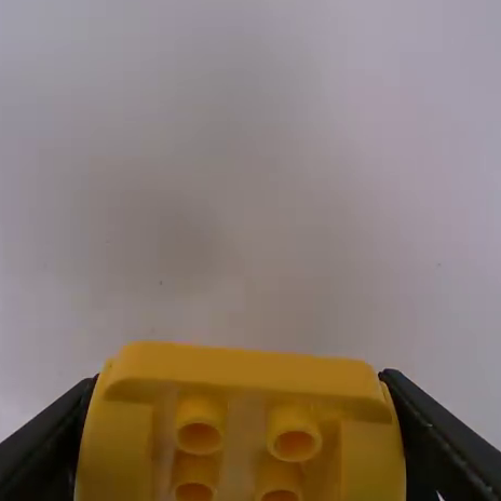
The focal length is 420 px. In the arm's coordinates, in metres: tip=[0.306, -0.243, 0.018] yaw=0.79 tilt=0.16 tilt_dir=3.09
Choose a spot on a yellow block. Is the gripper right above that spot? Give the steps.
Yellow block: pixel (243, 365)
Spot straight below the gripper: (238, 398)
Error right in the image ≈ 0.002 m
Error up in the image ≈ 0.016 m
Image right, in the arm's axes = (cos(yaw), sin(yaw)) = (cos(0.79), sin(0.79)) = (0.704, 0.710)
Image up, in the arm's axes = (-sin(yaw), cos(yaw)) = (-0.710, 0.704)
Move = error right * image right + error up * image up = 0.002 * (0.704, 0.710) + 0.016 * (-0.710, 0.704) = (-0.010, 0.013) m
Target = tip + move = (0.306, -0.243) + (-0.010, 0.013) = (0.296, -0.230) m
Distance to move = sqrt((-0.010)^2 + 0.013^2) = 0.016 m
Lined up (within 0.02 m)? 0.016 < 0.02, so yes
